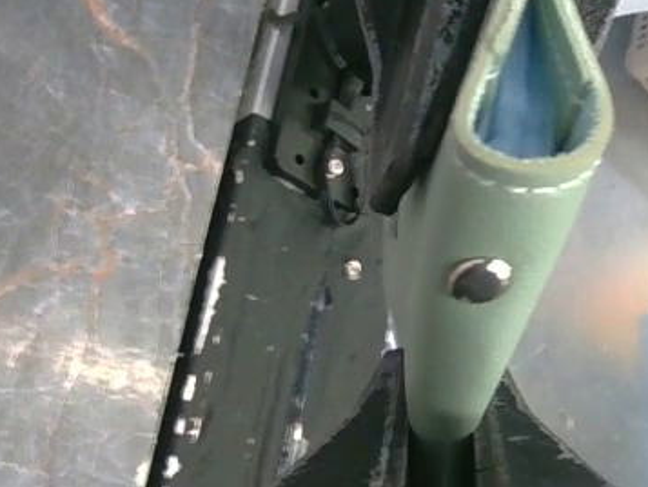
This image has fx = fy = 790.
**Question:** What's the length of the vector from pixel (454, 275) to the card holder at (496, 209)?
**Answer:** 1.0 centimeters

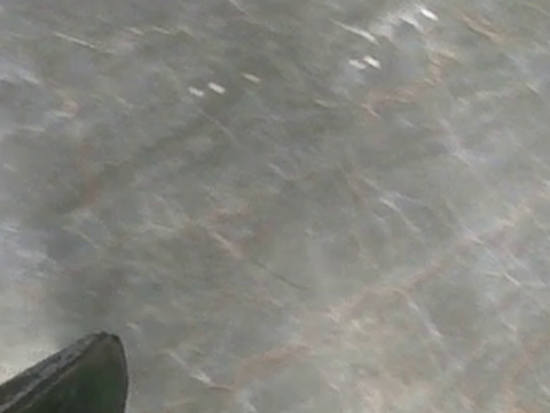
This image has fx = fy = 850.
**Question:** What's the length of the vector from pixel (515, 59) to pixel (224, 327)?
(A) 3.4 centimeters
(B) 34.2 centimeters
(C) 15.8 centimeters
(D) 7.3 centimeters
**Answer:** C

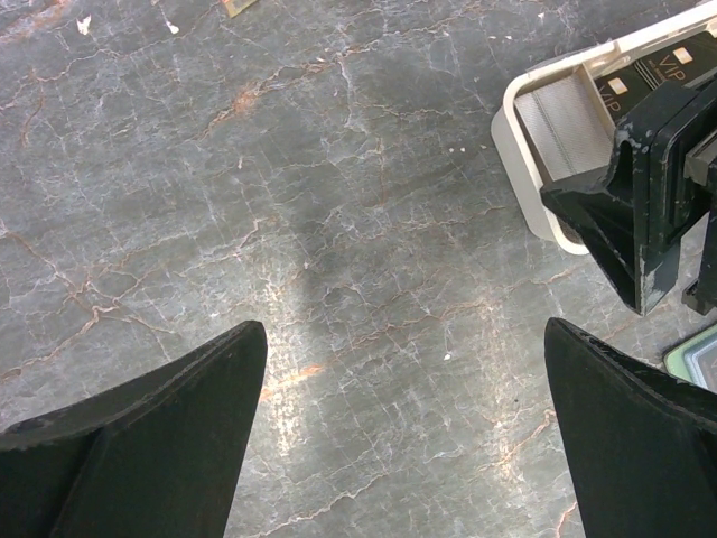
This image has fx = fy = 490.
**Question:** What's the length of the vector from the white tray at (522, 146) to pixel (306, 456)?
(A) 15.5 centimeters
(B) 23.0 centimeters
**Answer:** B

